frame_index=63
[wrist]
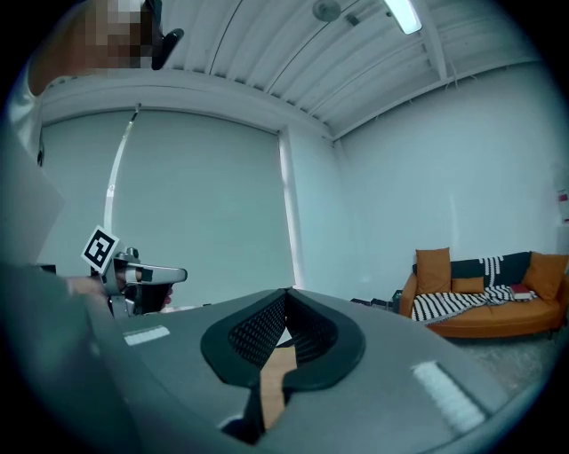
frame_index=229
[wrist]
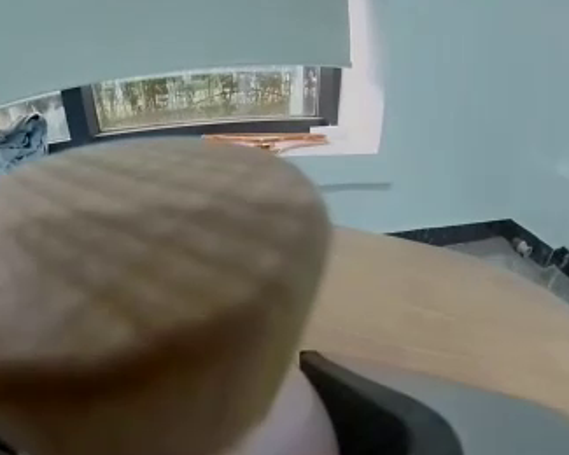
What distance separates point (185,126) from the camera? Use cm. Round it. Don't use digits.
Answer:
Eighty-six centimetres
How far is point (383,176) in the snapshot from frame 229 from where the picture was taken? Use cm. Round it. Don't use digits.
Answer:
Eighty-seven centimetres
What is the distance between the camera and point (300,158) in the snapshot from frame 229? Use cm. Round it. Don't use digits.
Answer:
Seventy-four centimetres
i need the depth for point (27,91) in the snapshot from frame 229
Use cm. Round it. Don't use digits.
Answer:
Fifty-two centimetres
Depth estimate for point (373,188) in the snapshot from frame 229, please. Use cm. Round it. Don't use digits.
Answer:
Eighty-nine centimetres
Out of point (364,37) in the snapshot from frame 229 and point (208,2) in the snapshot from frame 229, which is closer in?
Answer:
Point (208,2) in the snapshot from frame 229
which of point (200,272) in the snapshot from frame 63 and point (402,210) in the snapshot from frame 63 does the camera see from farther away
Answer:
Point (402,210) in the snapshot from frame 63
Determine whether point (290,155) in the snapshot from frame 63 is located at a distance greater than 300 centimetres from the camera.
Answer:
Nope
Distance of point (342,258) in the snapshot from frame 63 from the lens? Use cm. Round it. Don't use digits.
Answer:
One hundred seventy-two centimetres
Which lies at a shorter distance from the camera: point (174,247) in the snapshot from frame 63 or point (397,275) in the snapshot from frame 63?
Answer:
Point (174,247) in the snapshot from frame 63
